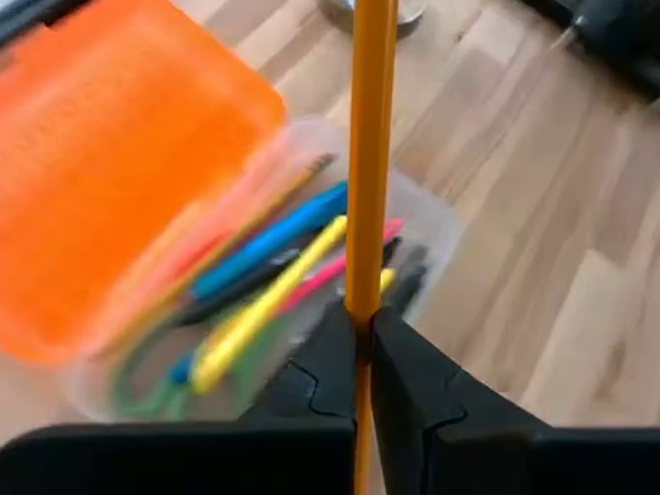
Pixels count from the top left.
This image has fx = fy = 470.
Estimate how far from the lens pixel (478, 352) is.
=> About 311 millimetres
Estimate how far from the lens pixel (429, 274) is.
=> About 317 millimetres
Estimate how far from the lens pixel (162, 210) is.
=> About 289 millimetres
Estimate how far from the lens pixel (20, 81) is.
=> About 267 millimetres
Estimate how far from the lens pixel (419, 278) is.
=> About 300 millimetres
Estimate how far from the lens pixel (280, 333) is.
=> About 274 millimetres
